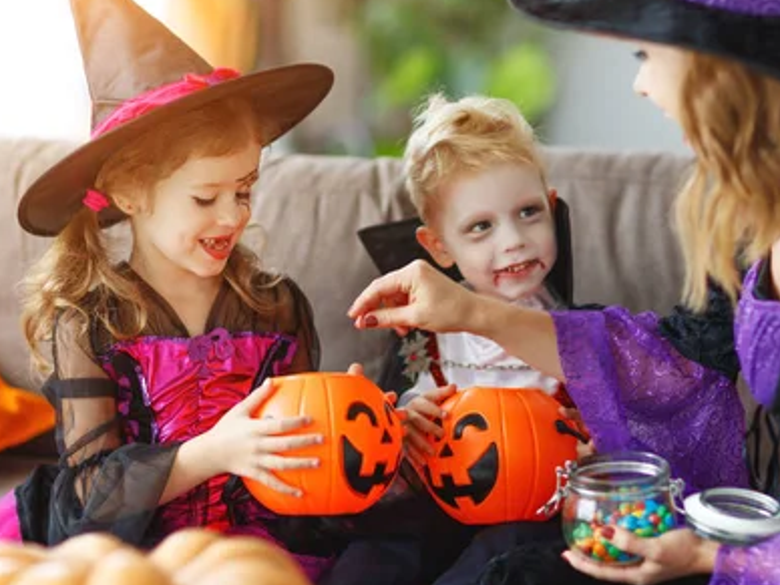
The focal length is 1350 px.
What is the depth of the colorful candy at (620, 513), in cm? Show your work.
Edges: (562, 528), (677, 525)
Real size ~ 13.6 cm
Size in pixels = sqrt((677 - 562)**2 + (528 - 525)**2) = 115 px
Depth = focal length * real size / size in pixels = 1350 * 13.6 / 115 = 159.7 cm
